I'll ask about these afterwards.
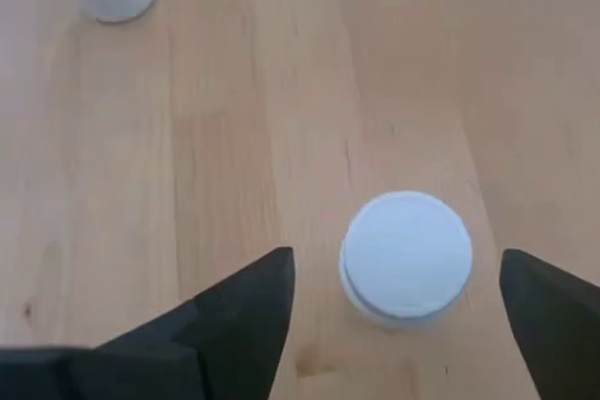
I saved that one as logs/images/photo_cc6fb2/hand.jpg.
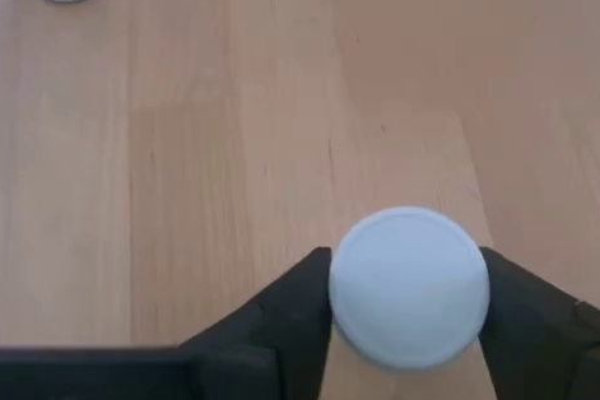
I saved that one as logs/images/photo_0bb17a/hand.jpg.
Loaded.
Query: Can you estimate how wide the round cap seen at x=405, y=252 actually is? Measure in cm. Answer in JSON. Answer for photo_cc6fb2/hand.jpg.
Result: {"value_cm": 3.4}
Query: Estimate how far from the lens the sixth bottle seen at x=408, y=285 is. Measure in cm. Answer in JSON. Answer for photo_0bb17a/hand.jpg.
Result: {"value_cm": 8.6}
